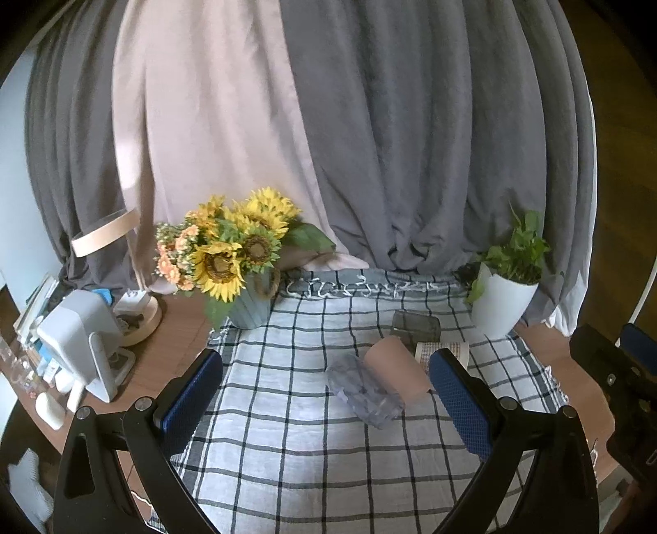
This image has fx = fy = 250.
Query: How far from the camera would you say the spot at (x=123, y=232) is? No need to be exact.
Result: 374 millimeters
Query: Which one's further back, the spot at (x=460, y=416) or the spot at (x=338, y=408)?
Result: the spot at (x=338, y=408)
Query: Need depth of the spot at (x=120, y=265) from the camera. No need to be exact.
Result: 644 millimeters
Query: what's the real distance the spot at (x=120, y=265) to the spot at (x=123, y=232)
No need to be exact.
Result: 404 millimeters
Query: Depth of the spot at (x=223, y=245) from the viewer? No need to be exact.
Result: 337 millimeters
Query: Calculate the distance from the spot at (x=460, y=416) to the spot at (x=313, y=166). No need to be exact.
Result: 573 millimeters
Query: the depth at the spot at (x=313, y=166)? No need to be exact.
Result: 547 millimeters
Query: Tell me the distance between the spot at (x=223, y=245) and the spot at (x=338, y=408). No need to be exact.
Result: 302 millimeters
